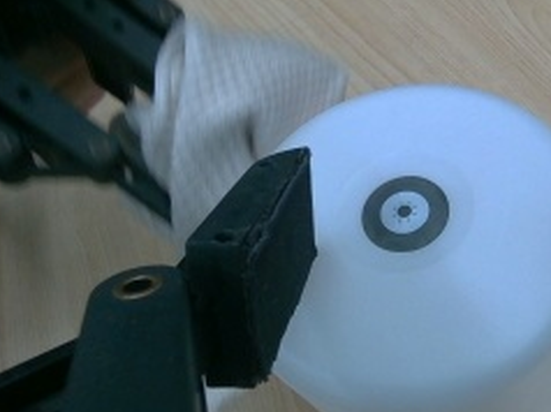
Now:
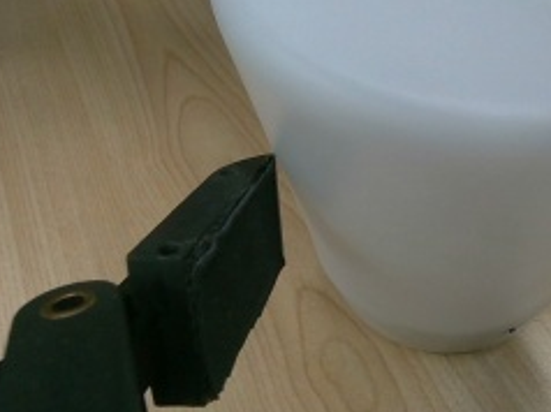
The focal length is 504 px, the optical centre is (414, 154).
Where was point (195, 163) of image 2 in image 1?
hidden
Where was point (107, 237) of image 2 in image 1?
hidden
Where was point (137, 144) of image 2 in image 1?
hidden
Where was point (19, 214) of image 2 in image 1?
hidden
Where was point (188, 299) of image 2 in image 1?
on the gripper
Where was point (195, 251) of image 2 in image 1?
on the gripper
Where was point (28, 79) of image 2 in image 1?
[118, 237]
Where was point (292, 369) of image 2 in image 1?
out of view
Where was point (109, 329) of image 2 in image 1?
on the gripper
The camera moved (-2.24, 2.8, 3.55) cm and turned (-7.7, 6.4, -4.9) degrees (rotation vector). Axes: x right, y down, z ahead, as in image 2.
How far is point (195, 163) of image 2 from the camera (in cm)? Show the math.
Same point in image 1: hidden, so can't triangulate
Depth: about 19.5 cm
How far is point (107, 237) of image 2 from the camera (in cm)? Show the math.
Same point in image 1: hidden, so can't triangulate
Depth: about 17.9 cm
